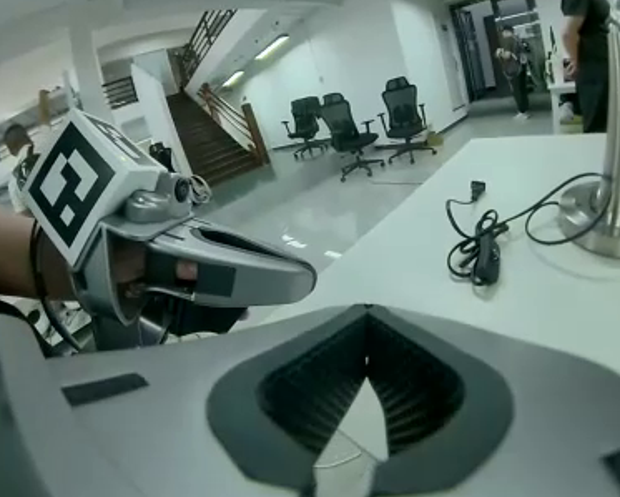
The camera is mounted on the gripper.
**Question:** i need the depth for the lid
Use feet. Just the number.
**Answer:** No lid in this image

